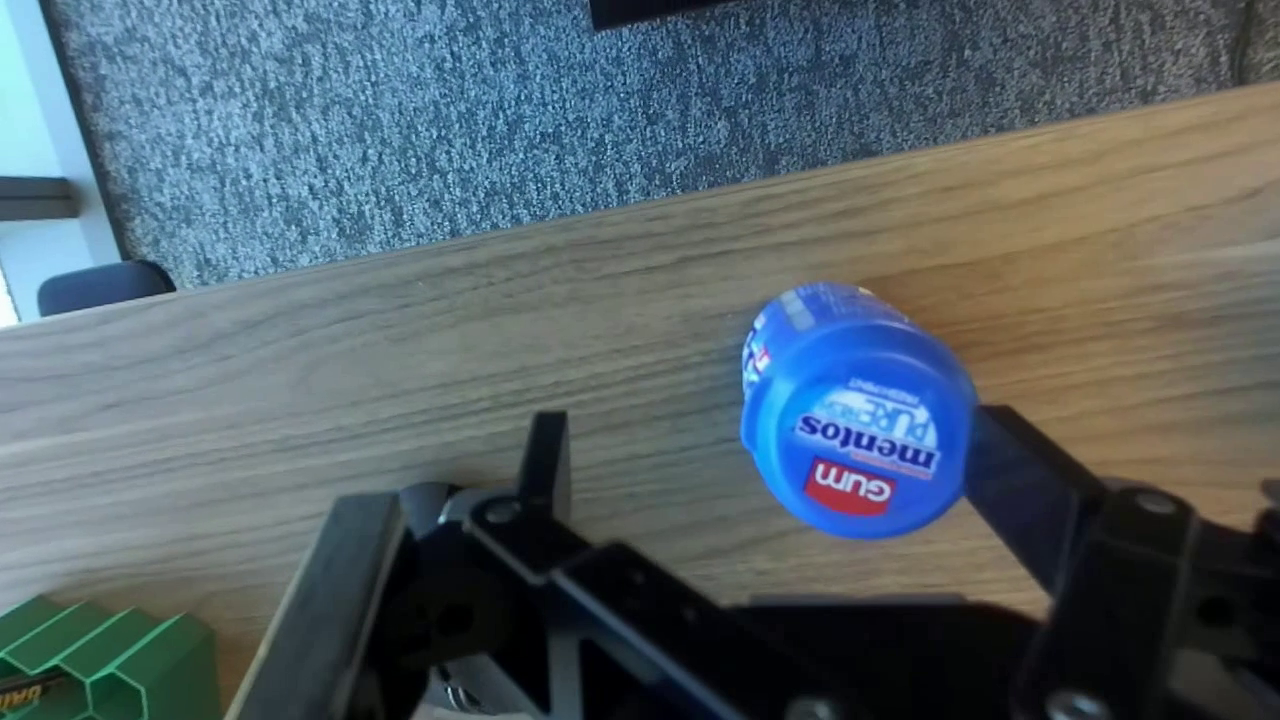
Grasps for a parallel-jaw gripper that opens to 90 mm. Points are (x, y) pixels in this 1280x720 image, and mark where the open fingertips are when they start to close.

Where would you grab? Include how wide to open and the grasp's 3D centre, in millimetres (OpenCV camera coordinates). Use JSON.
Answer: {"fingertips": [[716, 451], [991, 341]], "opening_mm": 78, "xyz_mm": [57, 11, 199]}

